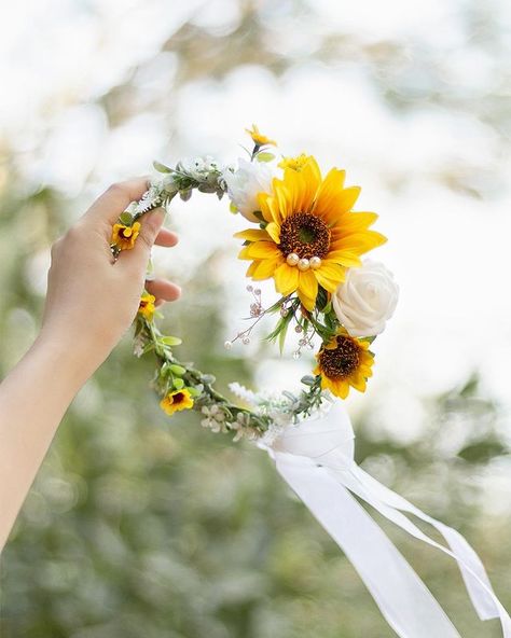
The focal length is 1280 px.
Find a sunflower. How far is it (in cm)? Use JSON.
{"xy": [308, 233], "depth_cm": 87.5}
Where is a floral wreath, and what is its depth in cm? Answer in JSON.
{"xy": [299, 272], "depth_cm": 86.2}
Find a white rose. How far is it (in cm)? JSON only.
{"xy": [366, 299], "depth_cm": 86.1}
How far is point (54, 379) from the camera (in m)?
0.843
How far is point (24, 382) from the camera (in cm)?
83.0
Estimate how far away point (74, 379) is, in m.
0.858
